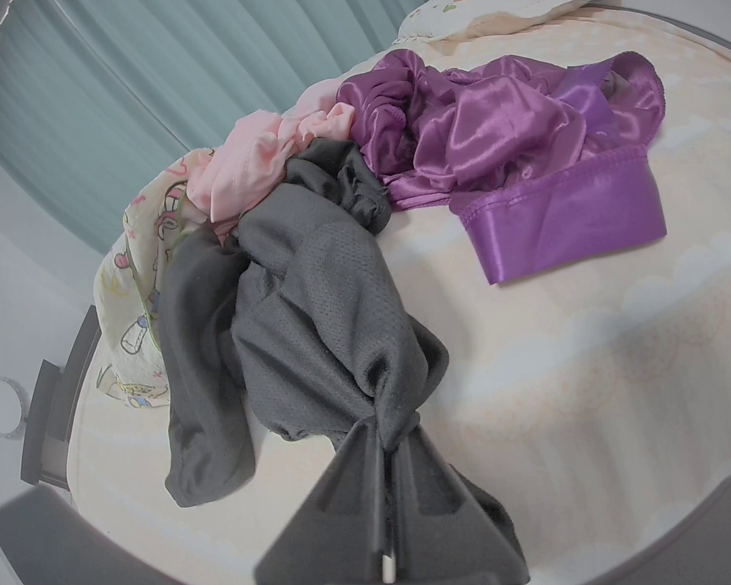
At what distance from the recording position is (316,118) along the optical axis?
0.491 ft

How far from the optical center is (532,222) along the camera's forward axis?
0.273ft

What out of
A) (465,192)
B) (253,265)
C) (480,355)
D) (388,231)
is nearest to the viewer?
(480,355)

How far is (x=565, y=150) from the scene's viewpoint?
3.48 inches

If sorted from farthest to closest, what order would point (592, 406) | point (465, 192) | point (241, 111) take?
point (241, 111) → point (465, 192) → point (592, 406)

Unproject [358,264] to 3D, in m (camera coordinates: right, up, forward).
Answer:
(-0.003, 0.010, 0.088)

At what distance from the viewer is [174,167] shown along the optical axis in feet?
0.517

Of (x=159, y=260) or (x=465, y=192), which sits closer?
(x=465, y=192)

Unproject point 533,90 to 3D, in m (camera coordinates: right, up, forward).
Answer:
(0.086, 0.105, 0.090)

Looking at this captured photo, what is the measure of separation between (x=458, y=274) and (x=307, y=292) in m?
0.068

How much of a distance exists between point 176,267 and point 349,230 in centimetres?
11.9

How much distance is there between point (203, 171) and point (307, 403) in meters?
0.182

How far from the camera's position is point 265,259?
0.117m

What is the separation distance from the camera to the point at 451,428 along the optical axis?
0.266ft

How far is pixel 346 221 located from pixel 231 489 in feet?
0.516

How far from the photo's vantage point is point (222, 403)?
11.0 cm

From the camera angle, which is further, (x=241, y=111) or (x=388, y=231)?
(x=241, y=111)

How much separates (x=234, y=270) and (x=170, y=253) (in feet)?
0.296

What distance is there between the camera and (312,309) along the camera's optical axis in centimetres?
9.2

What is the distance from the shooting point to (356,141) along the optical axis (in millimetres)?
153

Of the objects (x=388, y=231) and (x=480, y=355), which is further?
(x=388, y=231)

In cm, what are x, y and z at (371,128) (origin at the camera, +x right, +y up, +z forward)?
(0.3, 10.2, 13.8)

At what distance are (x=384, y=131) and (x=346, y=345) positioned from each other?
0.132 m
